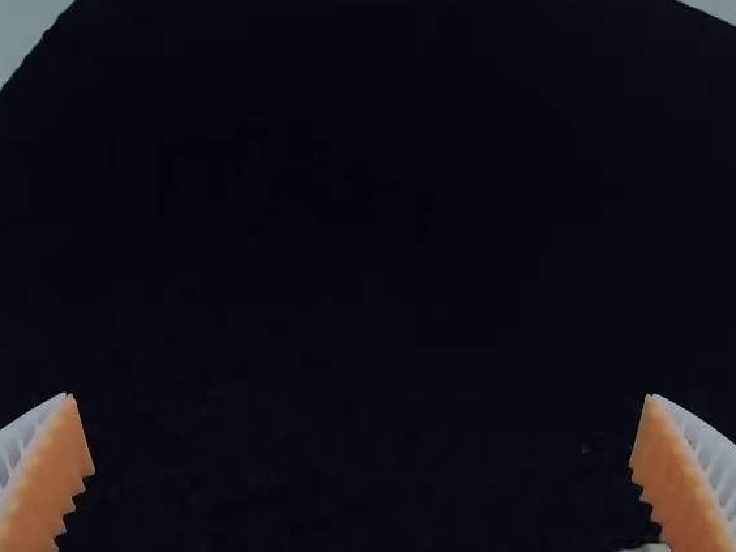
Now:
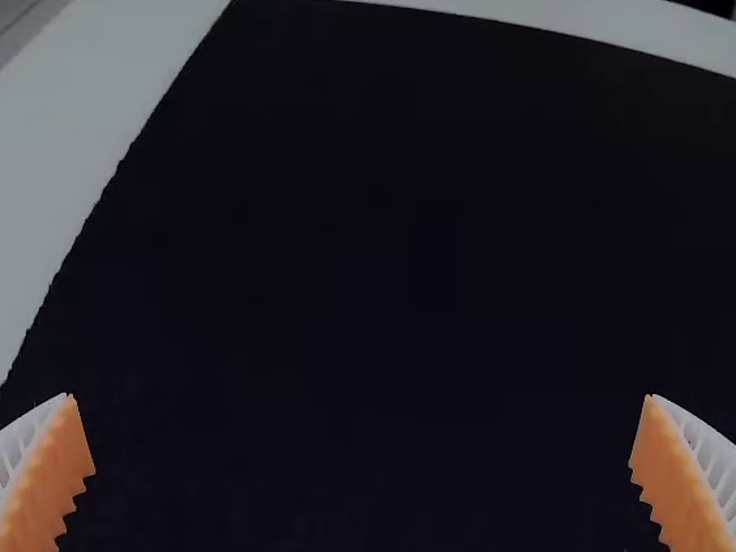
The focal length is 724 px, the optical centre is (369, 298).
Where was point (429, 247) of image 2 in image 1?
[365, 120]
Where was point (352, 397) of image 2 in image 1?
[266, 266]
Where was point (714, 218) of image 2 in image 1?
[674, 132]
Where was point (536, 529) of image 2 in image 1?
[464, 430]
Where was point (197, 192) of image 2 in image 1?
[126, 53]
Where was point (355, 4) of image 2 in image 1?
out of view
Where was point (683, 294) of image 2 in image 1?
[637, 200]
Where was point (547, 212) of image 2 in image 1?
[495, 100]
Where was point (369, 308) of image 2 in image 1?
[294, 175]
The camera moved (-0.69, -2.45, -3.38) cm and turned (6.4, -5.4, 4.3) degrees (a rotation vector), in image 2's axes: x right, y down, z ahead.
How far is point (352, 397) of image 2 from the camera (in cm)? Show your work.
Same point in image 1: (266, 266)
Lens distortion: small
With the camera's turn undone = (266, 266) rotated by (-6.4, 5.4, -4.3) degrees = (336, 352)
Shift in y = 352 - 397 = -45 px
Pixels from centre = 352 - 298 = 54 px
Depth = (focal length * move down - pixels from centre * move ahead) / shift = (724 * (-2.45) - 54 * (-3.38)) / (-45) = (-1773.8 - (-182.52)) / (-45) = -1591.28 / (-45) = 35.4 cm
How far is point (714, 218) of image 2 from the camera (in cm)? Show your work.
Same point in image 1: (674, 132)
Lens distortion: too large to triangulate
Depth by eye: about 48.0 cm
